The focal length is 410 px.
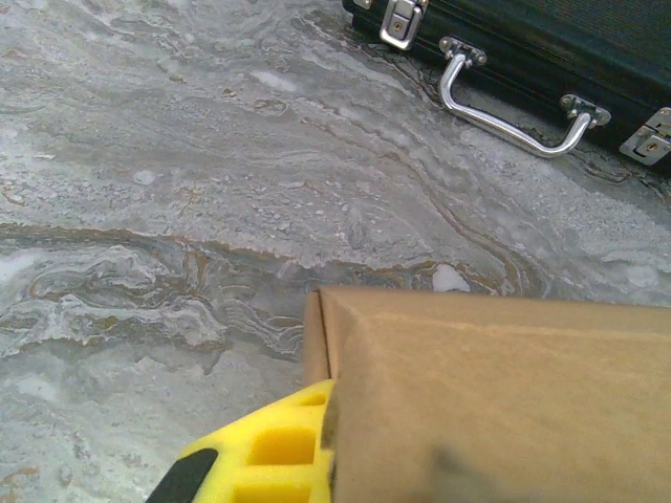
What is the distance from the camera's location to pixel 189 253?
211 millimetres

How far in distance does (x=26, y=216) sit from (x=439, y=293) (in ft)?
0.672

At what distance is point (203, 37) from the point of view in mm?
294

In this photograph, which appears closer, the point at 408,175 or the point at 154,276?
the point at 154,276

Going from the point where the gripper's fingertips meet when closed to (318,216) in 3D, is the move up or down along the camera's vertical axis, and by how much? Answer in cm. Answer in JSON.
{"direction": "up", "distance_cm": 5.5}

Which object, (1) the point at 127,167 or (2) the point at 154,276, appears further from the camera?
(1) the point at 127,167

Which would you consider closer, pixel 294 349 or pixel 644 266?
pixel 294 349

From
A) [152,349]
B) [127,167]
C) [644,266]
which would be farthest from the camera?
[644,266]

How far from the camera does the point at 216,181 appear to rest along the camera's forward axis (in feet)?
0.772

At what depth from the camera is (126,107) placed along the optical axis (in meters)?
0.250

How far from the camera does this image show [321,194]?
0.801 feet

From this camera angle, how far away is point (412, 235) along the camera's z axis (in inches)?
9.51

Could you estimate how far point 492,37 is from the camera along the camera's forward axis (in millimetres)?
279

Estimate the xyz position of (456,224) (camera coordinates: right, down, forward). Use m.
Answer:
(0.071, -0.017, 0.251)

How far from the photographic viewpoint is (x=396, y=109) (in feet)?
0.959

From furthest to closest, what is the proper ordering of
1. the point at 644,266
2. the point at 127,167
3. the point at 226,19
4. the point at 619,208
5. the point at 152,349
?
the point at 226,19 > the point at 619,208 > the point at 644,266 > the point at 127,167 > the point at 152,349

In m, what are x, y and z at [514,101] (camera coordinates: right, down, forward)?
(0.132, -0.115, 0.310)

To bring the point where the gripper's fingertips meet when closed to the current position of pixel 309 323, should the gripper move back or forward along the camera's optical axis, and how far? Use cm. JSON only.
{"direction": "forward", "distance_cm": 10.2}

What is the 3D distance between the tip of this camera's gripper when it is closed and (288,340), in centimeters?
10.9

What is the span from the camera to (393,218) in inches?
9.66

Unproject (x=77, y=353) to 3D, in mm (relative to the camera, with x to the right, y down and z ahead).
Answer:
(-116, 45, 179)

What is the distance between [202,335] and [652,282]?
27.1 centimetres

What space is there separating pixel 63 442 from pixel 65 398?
17 mm

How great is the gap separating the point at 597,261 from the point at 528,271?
52 millimetres

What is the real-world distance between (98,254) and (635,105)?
338 mm

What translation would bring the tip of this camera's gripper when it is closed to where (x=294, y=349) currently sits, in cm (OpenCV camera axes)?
(-2.4, 1.2, 10.4)

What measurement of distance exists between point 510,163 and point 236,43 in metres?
0.214
